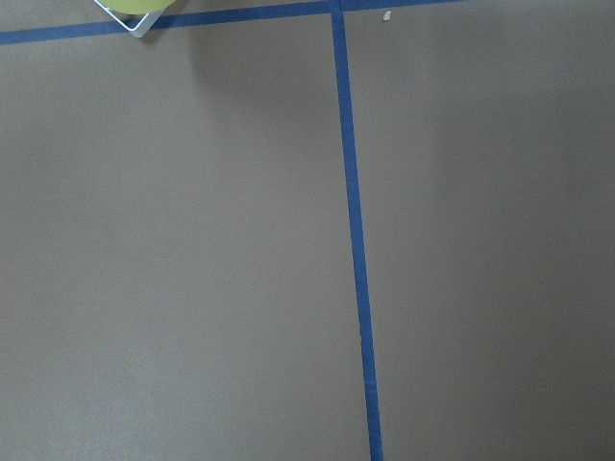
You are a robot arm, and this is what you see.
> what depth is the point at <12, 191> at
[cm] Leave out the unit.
35.7
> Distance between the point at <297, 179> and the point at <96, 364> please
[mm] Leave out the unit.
222
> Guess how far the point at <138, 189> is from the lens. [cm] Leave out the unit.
35.7
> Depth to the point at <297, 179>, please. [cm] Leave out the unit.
35.8
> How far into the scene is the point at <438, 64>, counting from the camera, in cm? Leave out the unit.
35.4
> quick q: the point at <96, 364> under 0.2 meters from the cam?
No.
